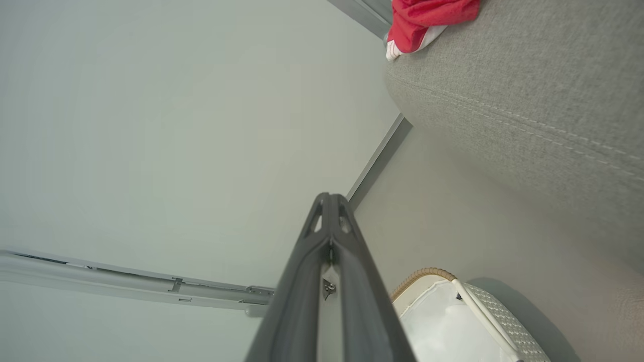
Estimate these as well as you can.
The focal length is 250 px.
(1) What's the depth of pixel column 149, row 77 in this frame?
(a) 28.3 cm
(b) 7.5 cm
(c) 14.6 cm
(d) 54.9 cm
Solution: d
(2) Quick one: depth of pixel column 591, row 68?
(a) 12.8 cm
(b) 21.1 cm
Solution: a
(3) Give the depth of pixel column 192, row 164 relative to the camera.
(a) 67.5 cm
(b) 101.3 cm
(c) 44.9 cm
Solution: a
(4) What distance separates pixel column 163, row 270 from the camera?
(a) 143.6 cm
(b) 84.1 cm
Solution: b
(5) Could you estimate how far pixel column 470, row 262 is from the camera?
(a) 48.5 cm
(b) 72.8 cm
(c) 32.3 cm
(d) 109.4 cm
Solution: a
